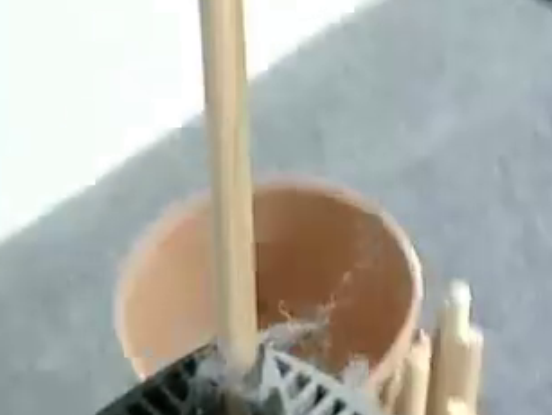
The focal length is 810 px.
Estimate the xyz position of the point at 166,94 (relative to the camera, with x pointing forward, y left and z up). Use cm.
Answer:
(53.7, 7.2, 7.4)

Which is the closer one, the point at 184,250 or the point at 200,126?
the point at 184,250

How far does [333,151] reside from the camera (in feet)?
1.662

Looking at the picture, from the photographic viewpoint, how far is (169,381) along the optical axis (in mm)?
121

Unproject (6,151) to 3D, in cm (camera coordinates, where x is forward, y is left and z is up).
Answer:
(47.5, 15.7, 3.2)

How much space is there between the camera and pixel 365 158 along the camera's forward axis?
1.626ft

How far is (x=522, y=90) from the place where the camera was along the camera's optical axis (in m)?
0.520

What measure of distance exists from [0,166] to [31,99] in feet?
0.141

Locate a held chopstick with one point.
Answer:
(216, 81)

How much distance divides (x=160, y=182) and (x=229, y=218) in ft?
1.313

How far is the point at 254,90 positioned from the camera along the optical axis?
0.570 metres

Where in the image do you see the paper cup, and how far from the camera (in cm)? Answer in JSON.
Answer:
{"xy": [322, 263], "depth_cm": 24.0}

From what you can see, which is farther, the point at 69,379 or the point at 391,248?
the point at 69,379

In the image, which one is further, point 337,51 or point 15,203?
point 337,51

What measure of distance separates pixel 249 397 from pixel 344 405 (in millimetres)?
18

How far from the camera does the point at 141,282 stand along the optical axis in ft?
0.725

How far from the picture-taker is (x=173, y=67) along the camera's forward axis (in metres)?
0.531

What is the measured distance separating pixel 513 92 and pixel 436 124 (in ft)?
0.184

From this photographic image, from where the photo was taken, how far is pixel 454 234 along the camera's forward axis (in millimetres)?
438
